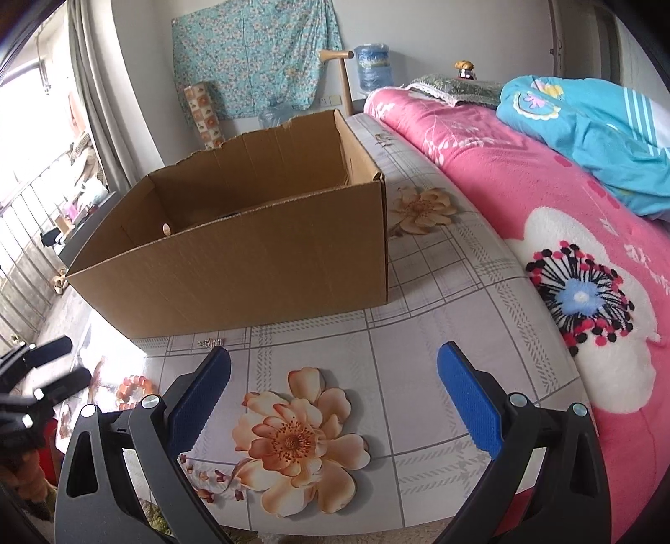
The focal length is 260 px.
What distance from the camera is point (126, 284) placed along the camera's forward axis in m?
0.16

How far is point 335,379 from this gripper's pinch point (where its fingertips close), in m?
0.06

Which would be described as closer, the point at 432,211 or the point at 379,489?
the point at 379,489

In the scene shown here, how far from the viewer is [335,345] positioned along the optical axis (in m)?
0.19

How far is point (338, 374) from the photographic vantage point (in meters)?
0.18

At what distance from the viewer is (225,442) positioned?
151mm

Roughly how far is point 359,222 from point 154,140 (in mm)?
1924

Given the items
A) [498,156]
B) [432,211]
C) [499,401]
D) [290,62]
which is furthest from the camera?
[290,62]

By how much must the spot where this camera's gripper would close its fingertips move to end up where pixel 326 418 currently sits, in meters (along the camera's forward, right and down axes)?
(0.028, -0.005, 0.060)

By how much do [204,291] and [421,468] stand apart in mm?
193

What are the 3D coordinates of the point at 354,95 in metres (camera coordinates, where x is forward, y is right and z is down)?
(1.691, 0.184, -1.453)

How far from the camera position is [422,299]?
0.20m

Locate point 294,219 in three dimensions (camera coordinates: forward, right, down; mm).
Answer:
(137, -21, -31)

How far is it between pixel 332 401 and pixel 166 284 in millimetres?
149

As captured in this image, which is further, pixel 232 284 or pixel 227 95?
pixel 227 95

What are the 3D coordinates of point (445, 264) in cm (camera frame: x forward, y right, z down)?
(21.0, 9.9, -1.1)

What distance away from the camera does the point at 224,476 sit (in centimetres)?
13.2

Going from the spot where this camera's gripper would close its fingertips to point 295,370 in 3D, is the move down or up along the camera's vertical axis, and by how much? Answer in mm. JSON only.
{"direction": "down", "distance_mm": 35}

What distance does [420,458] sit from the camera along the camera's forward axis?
0.410 feet

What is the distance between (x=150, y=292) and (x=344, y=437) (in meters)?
0.18

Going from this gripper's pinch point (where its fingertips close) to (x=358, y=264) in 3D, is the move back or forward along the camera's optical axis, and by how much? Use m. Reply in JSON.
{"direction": "forward", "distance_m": 0.041}

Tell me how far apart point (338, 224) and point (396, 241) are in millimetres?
124

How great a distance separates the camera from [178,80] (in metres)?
1.37

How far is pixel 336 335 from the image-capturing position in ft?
0.66

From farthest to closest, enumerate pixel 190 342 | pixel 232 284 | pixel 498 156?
pixel 498 156 > pixel 190 342 > pixel 232 284

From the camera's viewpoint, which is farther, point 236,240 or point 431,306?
point 431,306

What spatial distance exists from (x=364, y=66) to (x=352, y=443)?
203.9 centimetres
